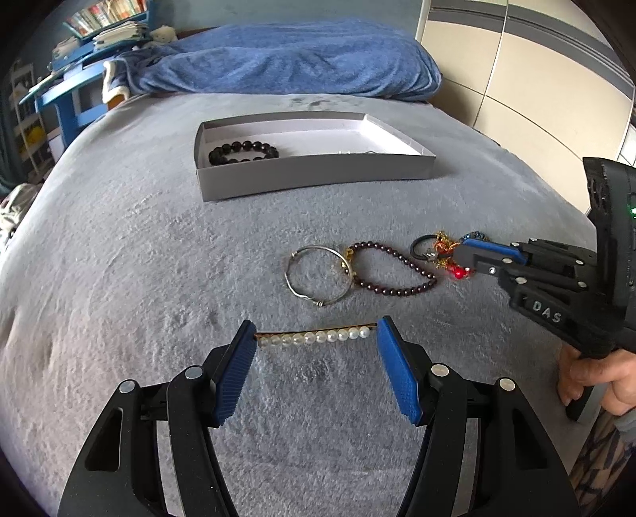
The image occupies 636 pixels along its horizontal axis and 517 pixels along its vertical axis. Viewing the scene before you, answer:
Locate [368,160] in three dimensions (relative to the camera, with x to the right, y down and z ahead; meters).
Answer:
(0.055, -0.111, 0.245)

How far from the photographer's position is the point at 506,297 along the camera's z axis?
6.95 inches

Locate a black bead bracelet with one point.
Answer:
[243, 153]

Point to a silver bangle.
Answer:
[318,276]

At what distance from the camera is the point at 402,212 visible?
0.783 feet

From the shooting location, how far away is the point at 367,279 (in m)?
0.18

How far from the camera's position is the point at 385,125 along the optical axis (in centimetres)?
35.7

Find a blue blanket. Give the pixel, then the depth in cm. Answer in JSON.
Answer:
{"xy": [294, 59], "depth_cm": 66.8}

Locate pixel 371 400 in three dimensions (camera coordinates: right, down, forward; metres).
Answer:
(0.029, 0.075, 0.117)

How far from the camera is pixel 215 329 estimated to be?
13.7cm

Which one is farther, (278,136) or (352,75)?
(352,75)

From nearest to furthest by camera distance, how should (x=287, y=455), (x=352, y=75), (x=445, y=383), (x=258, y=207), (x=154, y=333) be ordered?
(x=445, y=383)
(x=287, y=455)
(x=154, y=333)
(x=258, y=207)
(x=352, y=75)

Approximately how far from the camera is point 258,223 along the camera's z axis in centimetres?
20.3

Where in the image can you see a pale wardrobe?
(536, 99)

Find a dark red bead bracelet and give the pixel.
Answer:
[397,292]

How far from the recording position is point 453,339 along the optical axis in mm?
146

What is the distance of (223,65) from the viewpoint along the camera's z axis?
627 millimetres

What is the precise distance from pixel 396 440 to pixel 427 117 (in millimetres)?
862

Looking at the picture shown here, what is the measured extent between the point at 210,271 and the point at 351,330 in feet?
0.36

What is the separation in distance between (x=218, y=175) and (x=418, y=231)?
0.635ft

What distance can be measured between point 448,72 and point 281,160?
1.82m

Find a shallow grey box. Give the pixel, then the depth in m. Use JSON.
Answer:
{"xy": [318, 172], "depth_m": 0.236}

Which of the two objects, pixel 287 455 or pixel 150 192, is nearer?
pixel 287 455
